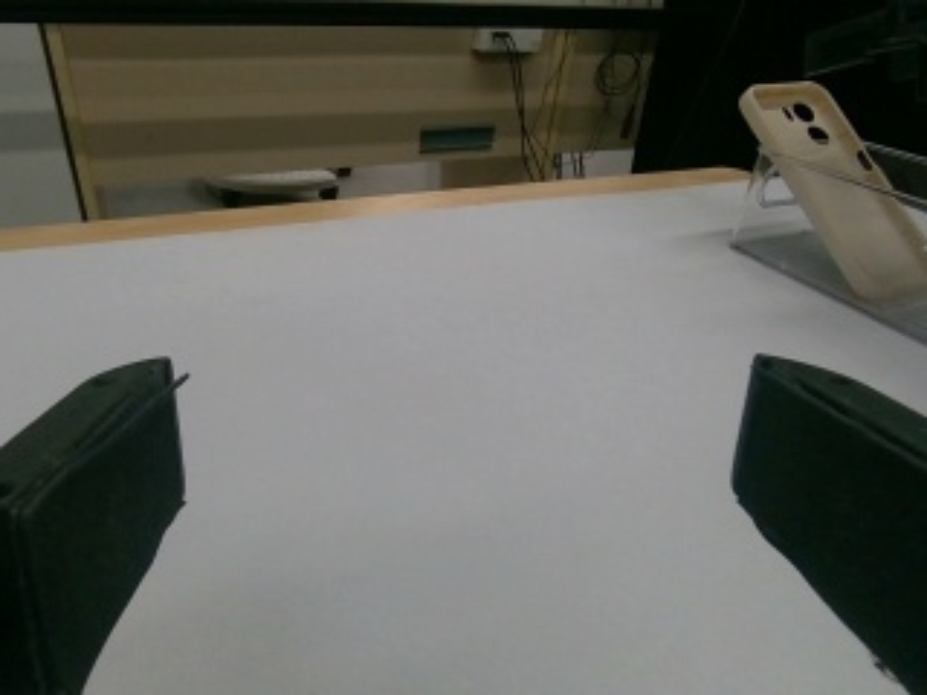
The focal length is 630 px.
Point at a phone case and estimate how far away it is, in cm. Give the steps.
Position in the image: (884, 256)
Edge pixels: (771, 85), (911, 295)
Apparent size = sqrt((911 - 771)**2 + (295 - 85)**2) = 252 px
Actual size ~ 17.2 cm
Depth = focal length * actual size / apparent size = 630 * 17.2 / 252 = 43.0 cm
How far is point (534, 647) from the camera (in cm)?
18.8
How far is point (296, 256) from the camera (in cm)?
41.7
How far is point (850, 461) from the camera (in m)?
0.07
